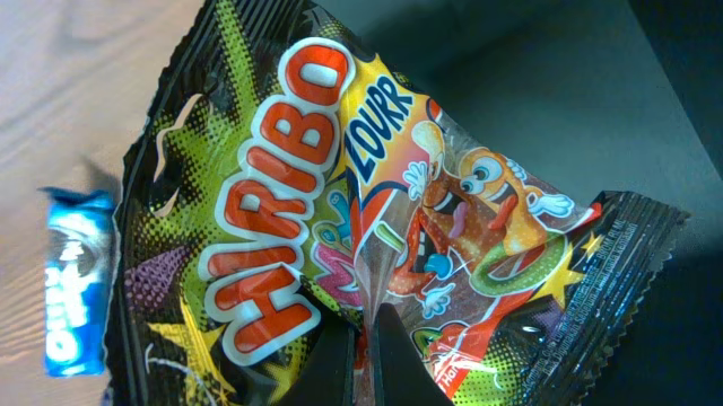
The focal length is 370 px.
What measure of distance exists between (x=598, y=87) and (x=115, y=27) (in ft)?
1.201

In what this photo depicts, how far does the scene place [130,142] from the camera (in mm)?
318

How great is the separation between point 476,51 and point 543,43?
3.5 cm

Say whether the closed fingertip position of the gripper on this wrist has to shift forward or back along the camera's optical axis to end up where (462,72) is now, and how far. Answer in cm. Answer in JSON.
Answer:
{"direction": "forward", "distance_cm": 11.5}

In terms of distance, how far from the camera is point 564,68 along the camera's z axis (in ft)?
0.625

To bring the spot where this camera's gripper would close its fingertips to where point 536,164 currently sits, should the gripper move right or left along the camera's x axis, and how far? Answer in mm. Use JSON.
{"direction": "right", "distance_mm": 97}

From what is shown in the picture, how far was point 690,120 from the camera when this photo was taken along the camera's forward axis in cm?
17.3

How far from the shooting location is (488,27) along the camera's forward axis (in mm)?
203

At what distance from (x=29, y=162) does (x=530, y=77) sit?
1.531 feet

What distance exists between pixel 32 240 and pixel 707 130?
55.8 cm

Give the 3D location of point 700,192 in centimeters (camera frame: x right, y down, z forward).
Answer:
(16.4, -0.4, 17.4)

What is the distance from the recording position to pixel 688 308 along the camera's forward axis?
0.588 feet

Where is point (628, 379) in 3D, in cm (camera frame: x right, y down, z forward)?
(14.3, 9.4, 19.1)

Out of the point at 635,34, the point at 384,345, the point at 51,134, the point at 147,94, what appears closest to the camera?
the point at 384,345

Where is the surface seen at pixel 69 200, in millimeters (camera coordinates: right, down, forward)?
(-238, -1, 299)

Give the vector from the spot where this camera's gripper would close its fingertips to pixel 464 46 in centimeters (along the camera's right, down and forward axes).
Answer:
(6.1, -12.3, 11.3)

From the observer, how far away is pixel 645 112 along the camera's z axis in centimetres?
17.9

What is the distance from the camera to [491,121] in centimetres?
20.6

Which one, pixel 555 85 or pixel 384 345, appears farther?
pixel 555 85

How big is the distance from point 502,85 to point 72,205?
333 millimetres

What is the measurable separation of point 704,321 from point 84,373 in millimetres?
461

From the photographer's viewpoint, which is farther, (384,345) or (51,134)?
(51,134)

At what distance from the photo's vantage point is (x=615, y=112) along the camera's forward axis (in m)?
0.184

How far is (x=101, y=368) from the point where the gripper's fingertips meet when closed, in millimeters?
367

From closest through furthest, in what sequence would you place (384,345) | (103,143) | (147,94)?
(384,345) → (147,94) → (103,143)

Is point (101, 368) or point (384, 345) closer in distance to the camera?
point (384, 345)

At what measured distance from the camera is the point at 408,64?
0.725 feet
